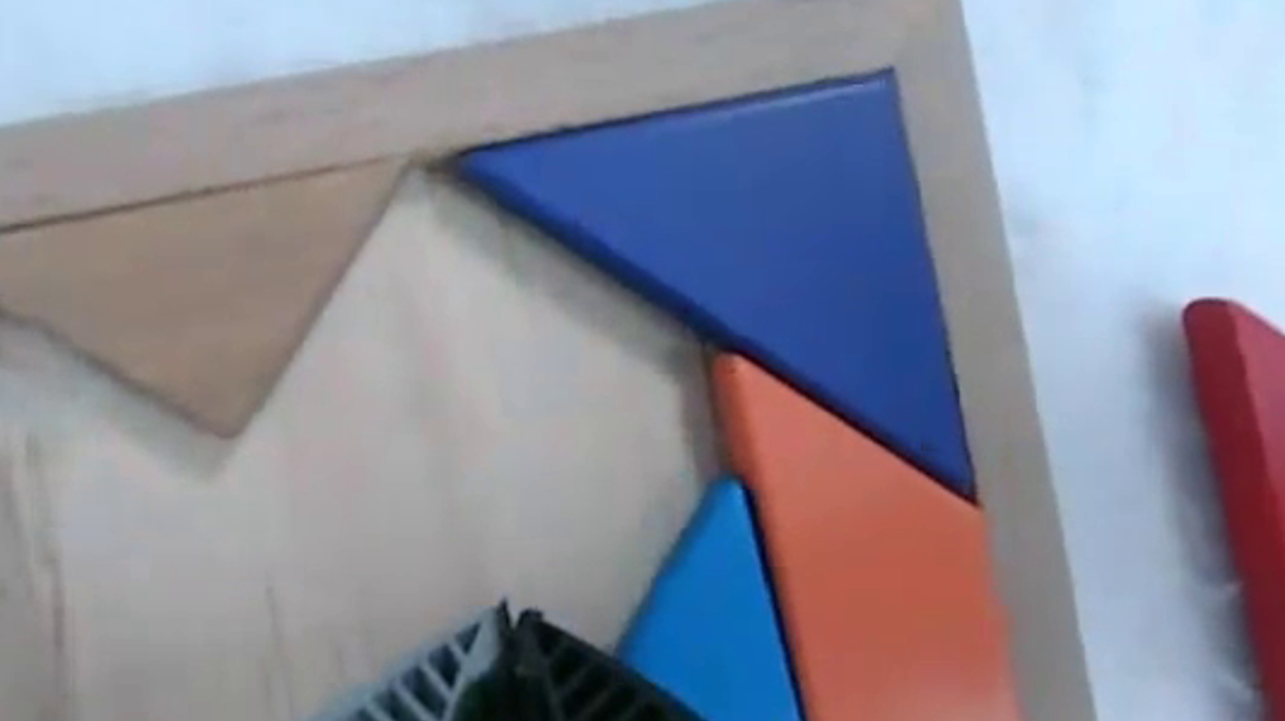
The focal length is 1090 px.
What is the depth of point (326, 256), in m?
0.109
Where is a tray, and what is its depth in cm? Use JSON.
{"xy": [408, 102], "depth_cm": 11.1}
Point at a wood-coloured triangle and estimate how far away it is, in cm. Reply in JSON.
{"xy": [191, 295], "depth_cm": 10.7}
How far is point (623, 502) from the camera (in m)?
0.123
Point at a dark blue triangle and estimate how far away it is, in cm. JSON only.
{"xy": [767, 235], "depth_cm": 11.7}
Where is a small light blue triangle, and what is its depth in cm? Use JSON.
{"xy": [719, 632], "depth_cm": 11.8}
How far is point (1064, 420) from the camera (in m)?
0.134
